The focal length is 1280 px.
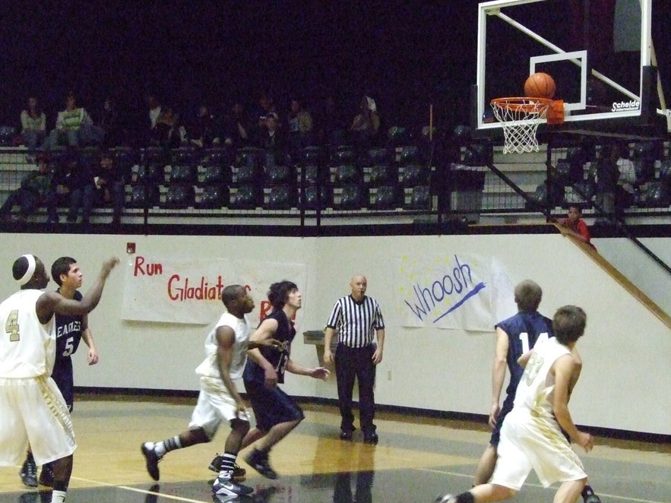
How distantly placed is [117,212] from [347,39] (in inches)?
280

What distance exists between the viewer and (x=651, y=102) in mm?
11685

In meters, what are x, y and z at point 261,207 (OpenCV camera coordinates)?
(-1.22, -0.73, 20.87)

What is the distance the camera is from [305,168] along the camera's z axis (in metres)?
20.3

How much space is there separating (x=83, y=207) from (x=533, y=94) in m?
10.5

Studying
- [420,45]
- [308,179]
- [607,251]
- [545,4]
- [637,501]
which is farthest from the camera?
[420,45]

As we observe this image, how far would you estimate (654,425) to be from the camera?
596 inches

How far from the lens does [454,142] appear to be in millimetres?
18918

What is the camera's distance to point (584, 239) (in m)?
16.1

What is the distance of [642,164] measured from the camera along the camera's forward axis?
17577 mm

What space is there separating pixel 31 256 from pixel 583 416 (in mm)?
8959

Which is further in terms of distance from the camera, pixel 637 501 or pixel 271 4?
pixel 271 4

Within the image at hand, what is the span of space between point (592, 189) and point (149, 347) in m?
7.47

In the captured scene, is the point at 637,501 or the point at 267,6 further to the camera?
the point at 267,6

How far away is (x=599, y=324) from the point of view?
51.6 ft

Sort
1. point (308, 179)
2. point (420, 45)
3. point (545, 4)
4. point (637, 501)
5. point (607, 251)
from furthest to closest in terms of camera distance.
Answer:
point (420, 45)
point (308, 179)
point (607, 251)
point (545, 4)
point (637, 501)

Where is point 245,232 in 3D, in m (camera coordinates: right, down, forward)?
(-1.39, -0.29, 19.70)

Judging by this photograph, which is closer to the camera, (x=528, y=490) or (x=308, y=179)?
(x=528, y=490)

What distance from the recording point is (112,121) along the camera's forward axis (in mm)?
24008

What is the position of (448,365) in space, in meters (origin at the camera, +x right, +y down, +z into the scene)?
(1.55, 1.57, 17.50)

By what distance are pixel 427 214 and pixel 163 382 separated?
5174 mm

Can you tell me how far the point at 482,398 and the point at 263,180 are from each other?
610cm

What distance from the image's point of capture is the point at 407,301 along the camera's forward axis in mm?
18037
